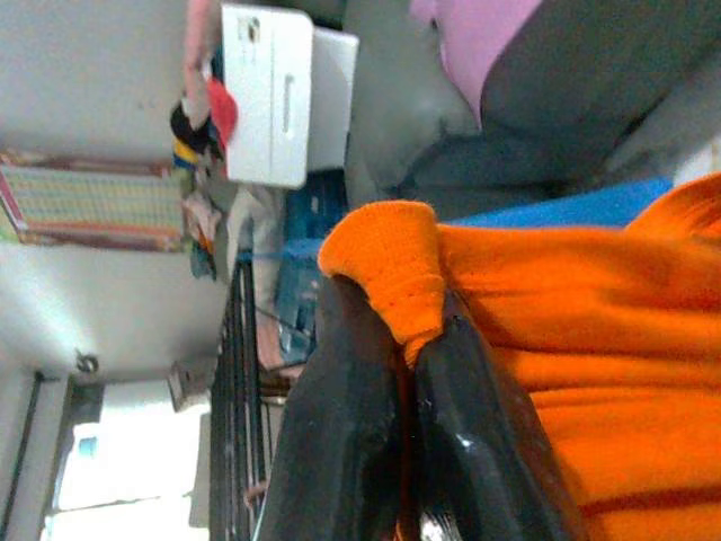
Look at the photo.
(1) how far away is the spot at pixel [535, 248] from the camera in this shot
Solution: 10.1 cm
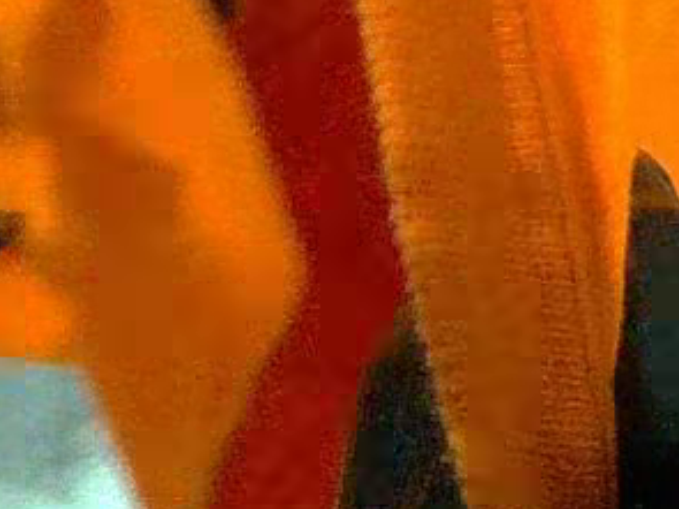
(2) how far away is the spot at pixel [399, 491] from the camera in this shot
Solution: 6.2 cm
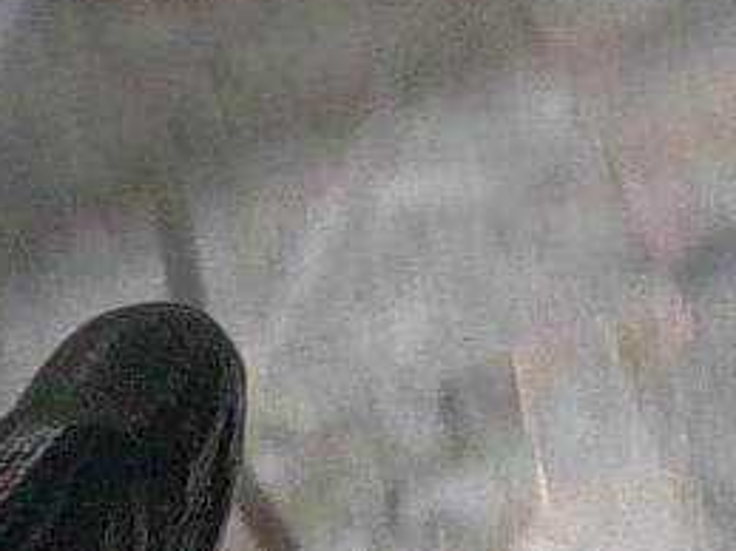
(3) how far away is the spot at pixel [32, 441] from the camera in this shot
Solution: 7.4 cm
